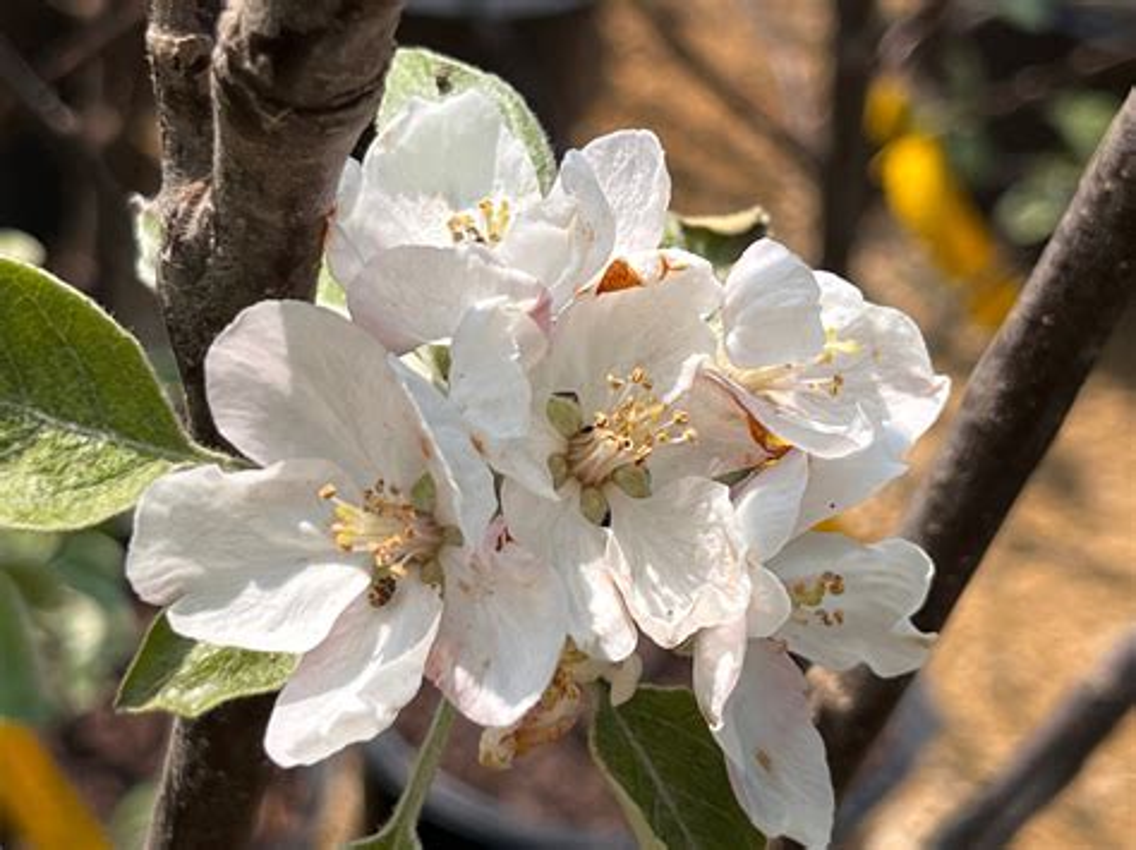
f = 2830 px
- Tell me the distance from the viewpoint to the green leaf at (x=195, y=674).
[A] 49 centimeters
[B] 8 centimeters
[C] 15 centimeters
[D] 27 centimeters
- D
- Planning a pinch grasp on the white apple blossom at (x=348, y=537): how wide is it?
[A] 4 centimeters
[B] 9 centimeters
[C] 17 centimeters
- A
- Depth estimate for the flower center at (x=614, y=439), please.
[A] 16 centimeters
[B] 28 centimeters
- B
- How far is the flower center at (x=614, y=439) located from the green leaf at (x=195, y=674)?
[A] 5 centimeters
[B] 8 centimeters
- A
